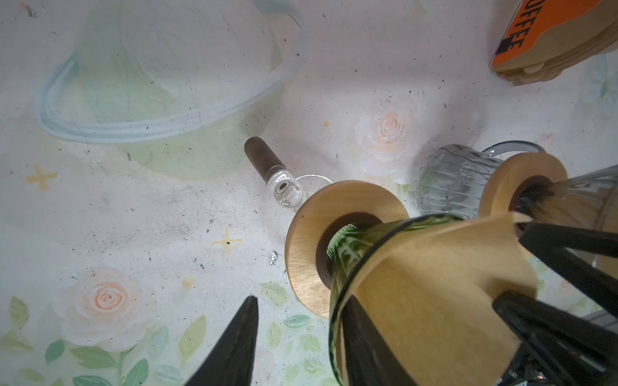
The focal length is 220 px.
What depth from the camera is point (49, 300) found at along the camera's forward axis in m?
0.229

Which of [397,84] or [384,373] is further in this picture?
[397,84]

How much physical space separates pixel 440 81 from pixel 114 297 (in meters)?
0.469

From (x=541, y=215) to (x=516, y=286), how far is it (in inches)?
5.54

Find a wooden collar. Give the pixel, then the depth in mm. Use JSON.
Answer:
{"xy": [521, 180], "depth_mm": 202}

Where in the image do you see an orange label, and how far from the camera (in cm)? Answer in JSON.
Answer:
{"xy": [526, 31], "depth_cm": 27.4}

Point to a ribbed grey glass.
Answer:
[461, 180]

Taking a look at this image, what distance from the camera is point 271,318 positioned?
28.8cm

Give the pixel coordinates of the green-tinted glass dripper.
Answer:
[344, 254]

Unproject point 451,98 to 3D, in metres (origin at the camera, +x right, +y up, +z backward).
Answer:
(0.207, 0.112, -0.298)

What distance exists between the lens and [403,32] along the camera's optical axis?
0.269 meters

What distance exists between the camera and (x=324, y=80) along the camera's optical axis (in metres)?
0.257

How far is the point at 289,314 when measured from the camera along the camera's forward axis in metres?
0.292

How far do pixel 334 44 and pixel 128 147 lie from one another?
24.9 cm

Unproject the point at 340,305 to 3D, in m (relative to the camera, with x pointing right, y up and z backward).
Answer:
(0.015, -0.043, -0.084)

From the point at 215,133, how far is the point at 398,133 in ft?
0.755

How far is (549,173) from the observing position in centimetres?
20.7

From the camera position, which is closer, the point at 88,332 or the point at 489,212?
the point at 489,212

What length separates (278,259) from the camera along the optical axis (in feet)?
0.910

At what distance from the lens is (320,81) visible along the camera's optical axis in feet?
0.842

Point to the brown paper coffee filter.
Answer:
[435, 284]

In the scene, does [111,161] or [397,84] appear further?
[397,84]
